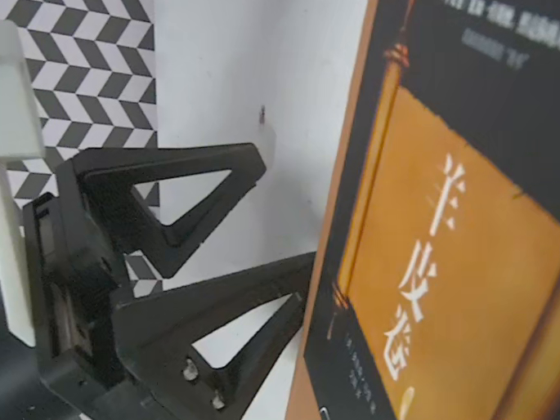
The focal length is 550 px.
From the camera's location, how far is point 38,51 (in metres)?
0.561

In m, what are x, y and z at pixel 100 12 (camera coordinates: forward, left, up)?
(0.580, 0.172, 0.171)

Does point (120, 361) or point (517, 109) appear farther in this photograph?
point (120, 361)

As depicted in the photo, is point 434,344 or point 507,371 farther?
point 434,344

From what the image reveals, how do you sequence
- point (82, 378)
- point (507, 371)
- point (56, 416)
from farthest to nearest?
point (56, 416), point (82, 378), point (507, 371)

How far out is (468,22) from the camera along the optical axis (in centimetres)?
11.1

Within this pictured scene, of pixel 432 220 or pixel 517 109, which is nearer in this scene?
pixel 517 109

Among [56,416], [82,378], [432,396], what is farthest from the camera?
[56,416]

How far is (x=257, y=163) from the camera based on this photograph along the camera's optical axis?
0.263 m

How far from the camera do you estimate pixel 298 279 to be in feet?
0.676

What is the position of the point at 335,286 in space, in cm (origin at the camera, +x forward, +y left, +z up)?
(16.9, -1.8, -2.3)

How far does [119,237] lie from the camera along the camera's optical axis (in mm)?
259

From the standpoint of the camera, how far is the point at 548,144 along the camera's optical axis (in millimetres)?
85

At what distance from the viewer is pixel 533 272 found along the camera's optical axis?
8.5 cm

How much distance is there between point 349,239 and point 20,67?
0.098 m

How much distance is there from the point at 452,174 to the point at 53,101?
52.5 cm

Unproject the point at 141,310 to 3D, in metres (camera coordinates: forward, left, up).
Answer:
(0.183, 0.046, -0.032)

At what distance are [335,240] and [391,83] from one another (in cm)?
4.8

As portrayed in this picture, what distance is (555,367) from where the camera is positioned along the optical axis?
0.079 m

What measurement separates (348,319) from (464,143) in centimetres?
6.7

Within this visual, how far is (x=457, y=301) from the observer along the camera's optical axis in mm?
105

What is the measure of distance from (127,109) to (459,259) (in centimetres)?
52.7
